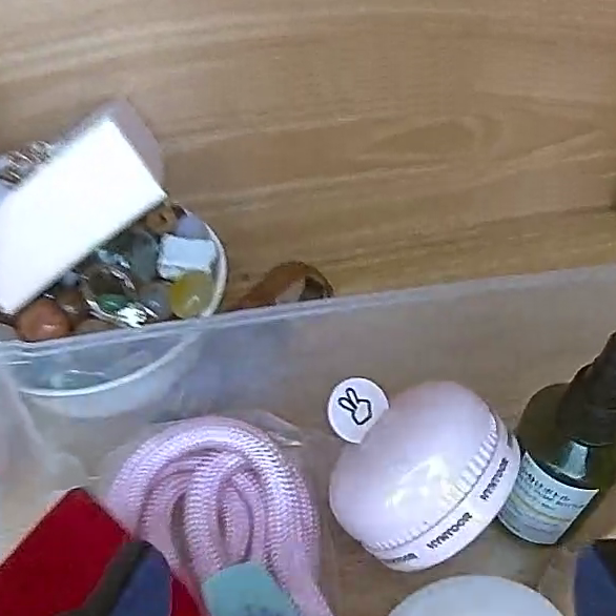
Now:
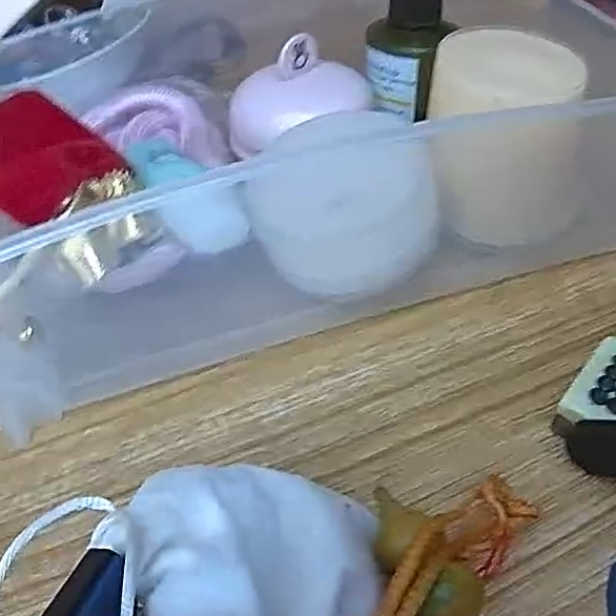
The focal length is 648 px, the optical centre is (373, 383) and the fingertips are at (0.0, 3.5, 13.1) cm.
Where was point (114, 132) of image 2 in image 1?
[181, 492]
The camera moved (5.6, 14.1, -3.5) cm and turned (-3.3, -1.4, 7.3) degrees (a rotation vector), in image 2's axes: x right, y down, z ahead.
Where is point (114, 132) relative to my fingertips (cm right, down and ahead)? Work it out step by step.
Match in image 1: (181, 492)
Lens distortion: too large to triangulate
Depth by eye: about 25.6 cm
Right of the camera: about -11.5 cm
Down from the camera: about -11.1 cm
Offset = (right, down, depth) - fingertips = (-11.5, -11.1, 25.6) - (0.0, 3.5, 13.1) = (-11.5, -14.6, 12.5) cm
Between the fingers? no
